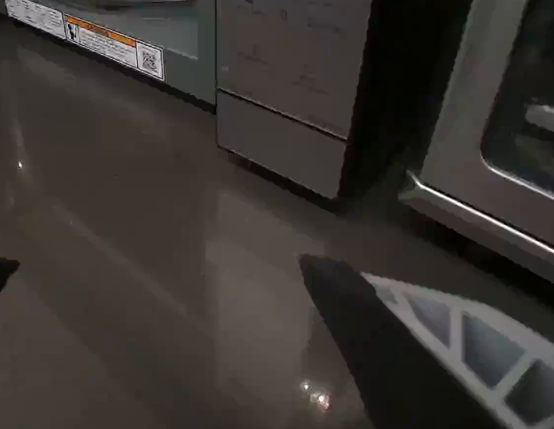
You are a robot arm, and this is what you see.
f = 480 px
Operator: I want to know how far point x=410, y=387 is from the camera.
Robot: around 8.6 centimeters
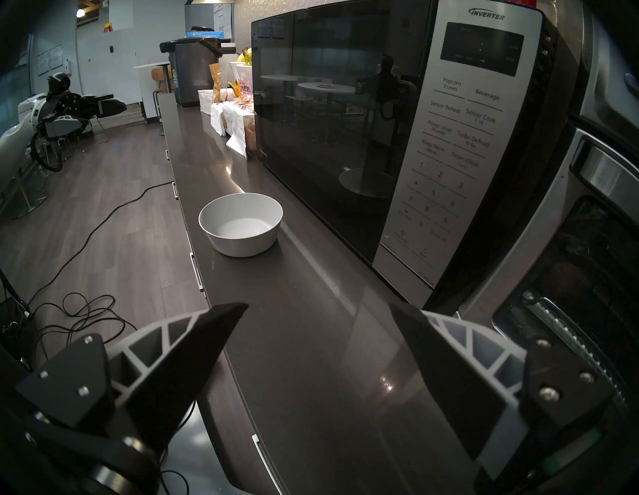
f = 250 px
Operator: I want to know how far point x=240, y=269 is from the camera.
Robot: around 32.2 centimeters
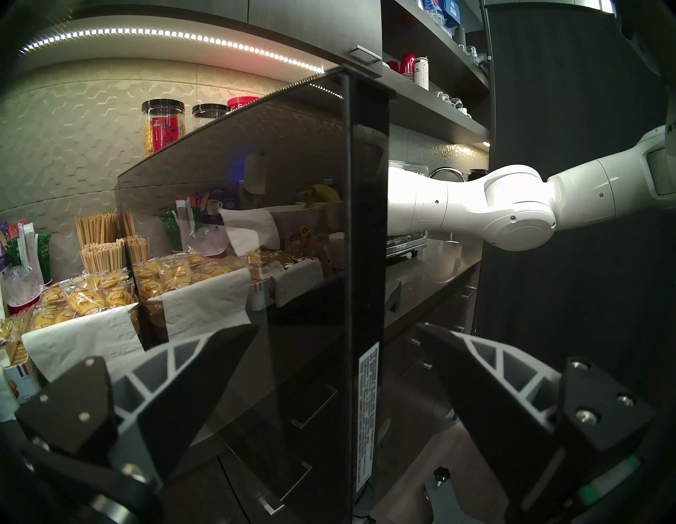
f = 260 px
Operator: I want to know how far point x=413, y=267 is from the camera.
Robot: around 87.9 centimeters
